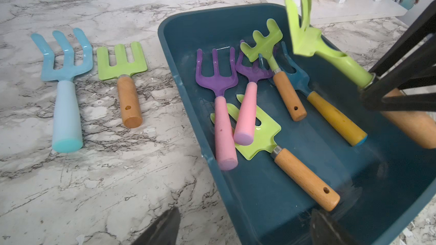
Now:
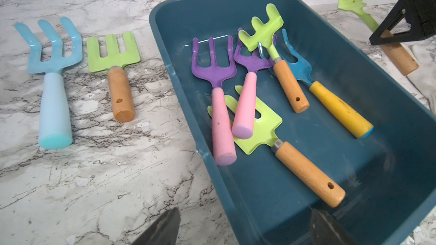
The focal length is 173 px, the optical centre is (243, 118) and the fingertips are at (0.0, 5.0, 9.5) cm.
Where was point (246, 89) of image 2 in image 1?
[247, 98]
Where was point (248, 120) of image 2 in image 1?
[248, 127]
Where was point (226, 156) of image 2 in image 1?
[228, 161]
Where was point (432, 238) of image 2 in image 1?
[423, 242]
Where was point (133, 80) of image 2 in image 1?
[140, 88]
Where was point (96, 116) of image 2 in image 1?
[105, 121]
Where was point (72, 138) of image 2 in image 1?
[82, 143]
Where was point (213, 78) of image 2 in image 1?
[216, 87]
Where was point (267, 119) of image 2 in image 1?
[266, 127]
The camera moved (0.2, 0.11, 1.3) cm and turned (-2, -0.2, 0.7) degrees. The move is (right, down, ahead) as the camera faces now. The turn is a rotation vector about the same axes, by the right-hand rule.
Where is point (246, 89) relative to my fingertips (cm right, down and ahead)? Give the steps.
Match in image 1: (247, 98)
Lens distortion: small
Without the rotation = (247, 98) rotated by (2, 0.2, -0.7) degrees = (247, 92)
Disparity in y = 92 − 89 = 3 px, too small to triangulate
Depth by eye ≈ 22.4 cm
Right of the camera ≈ 0.3 cm
Down from the camera ≈ -3.5 cm
Offset = (right, down, depth) − fingertips = (0.3, -3.5, 22.4) − (0.0, 5.0, 9.5) = (0.3, -8.5, 12.9) cm
Between the fingers? no
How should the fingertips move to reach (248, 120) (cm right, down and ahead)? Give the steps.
Match in image 1: (248, 127)
Lens distortion: small
Without the rotation = (248, 127) rotated by (2, 0.2, -0.7) degrees = (249, 121)
Disparity in x = 249 − 248 = 1 px, too small to triangulate
Depth by eye ≈ 19.6 cm
Right of the camera = (x − centre x) × depth ÷ focal length = (248 − 243) × 19.6 ÷ 173 = 0.6 cm
Down from the camera = (y − centre y) × depth ÷ focal length = (120 − 118) × 19.6 ÷ 173 = 0.2 cm
Offset = (right, down, depth) − fingertips = (0.6, 0.2, 19.6) − (0.0, 5.0, 9.5) = (0.6, -4.8, 10.1) cm
Between the fingers? no
